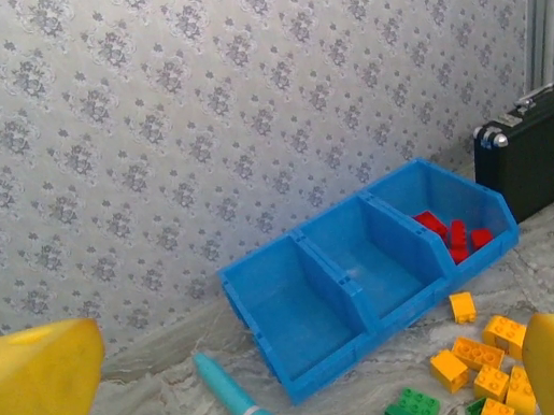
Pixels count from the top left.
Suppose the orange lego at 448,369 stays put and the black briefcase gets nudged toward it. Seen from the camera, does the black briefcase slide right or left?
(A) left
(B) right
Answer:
A
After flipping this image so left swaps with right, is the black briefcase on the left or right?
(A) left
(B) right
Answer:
A
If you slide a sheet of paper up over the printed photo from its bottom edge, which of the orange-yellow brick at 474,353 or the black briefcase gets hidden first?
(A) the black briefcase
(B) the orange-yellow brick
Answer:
B
